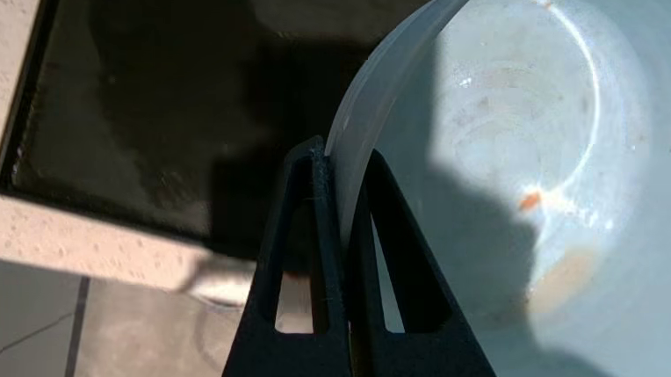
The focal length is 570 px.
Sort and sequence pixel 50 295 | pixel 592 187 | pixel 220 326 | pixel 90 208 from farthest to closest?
pixel 220 326, pixel 50 295, pixel 90 208, pixel 592 187

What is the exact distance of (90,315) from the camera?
3.815 feet

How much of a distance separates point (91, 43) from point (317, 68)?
0.455 feet

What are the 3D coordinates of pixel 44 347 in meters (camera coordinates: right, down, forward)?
(-0.495, 0.271, 0.923)

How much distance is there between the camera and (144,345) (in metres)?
1.168

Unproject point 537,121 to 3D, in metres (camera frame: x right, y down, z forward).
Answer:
(0.056, -0.019, 0.167)

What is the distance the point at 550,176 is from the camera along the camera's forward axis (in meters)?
0.171

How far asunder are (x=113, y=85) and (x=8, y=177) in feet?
0.277

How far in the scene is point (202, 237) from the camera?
337 millimetres

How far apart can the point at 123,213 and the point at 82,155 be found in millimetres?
44

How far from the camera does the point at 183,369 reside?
46.11 inches

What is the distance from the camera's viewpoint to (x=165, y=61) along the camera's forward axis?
33.8 cm

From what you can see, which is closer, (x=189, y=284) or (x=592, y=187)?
(x=592, y=187)

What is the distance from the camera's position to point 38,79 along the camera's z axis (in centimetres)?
33.1

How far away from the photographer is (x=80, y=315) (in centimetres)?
116.2

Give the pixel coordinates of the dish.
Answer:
(600, 153)

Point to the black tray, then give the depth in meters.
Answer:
[214, 38], 0.341 meters

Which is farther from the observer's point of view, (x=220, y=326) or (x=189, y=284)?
(x=220, y=326)

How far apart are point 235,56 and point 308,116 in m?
0.057
